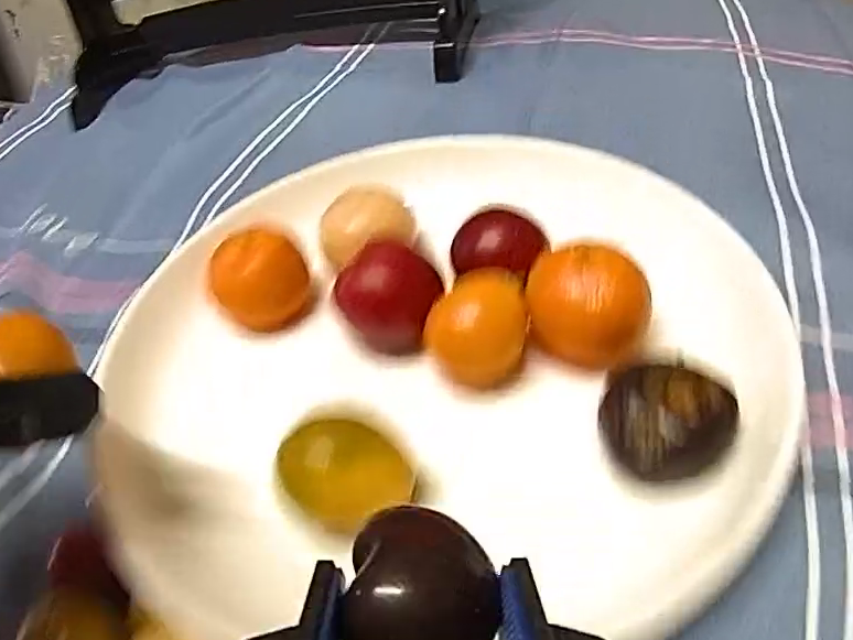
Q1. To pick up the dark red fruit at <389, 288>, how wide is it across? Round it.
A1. 0.04 meters, roughly.

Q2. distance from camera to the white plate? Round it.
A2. 0.26 meters or so.

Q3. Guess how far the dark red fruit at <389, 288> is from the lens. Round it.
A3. Depth: 0.24 meters.

